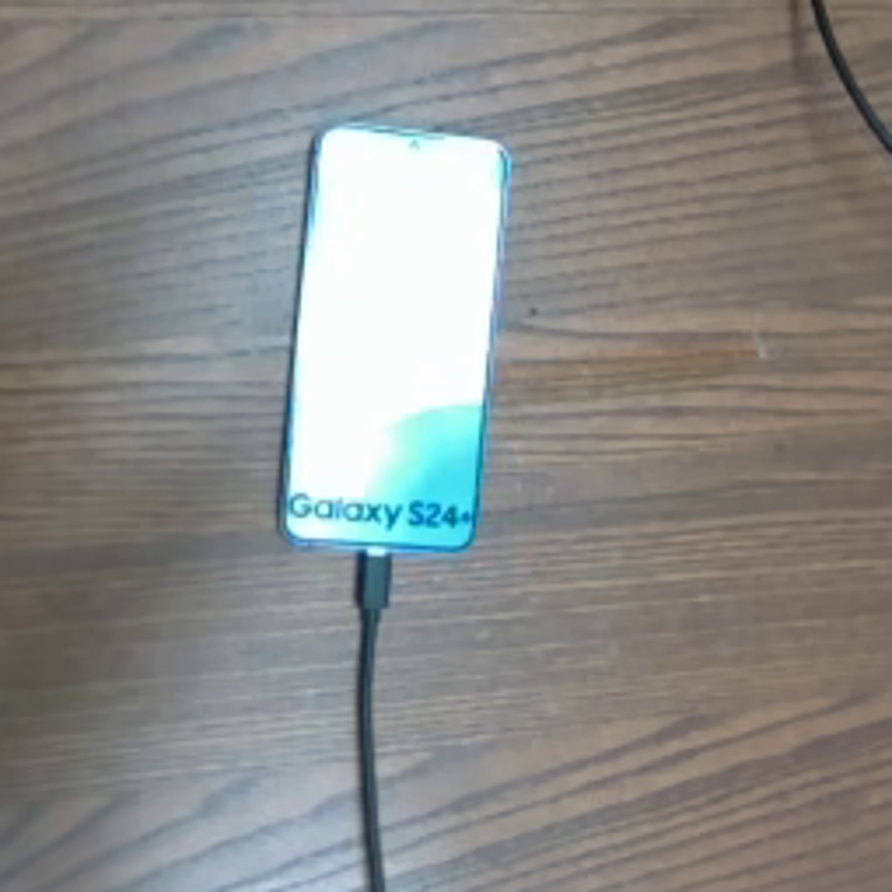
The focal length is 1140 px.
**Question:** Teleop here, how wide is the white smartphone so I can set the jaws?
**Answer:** roughly 7.5 cm

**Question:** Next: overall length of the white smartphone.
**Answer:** roughly 15.7 cm

